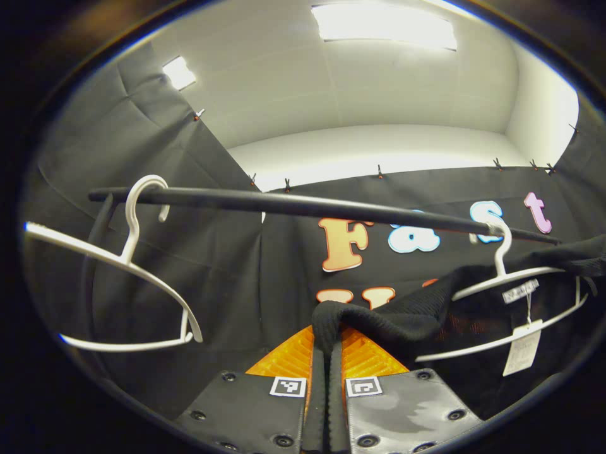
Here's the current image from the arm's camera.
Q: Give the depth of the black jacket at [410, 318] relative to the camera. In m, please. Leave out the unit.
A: 0.139
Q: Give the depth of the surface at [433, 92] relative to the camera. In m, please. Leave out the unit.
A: 1.225
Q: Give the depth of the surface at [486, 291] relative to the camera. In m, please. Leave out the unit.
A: 0.140
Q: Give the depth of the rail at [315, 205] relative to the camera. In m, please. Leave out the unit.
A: 0.154
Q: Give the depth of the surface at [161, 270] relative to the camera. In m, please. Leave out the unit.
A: 0.499
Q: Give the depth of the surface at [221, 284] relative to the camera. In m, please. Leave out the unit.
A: 0.713
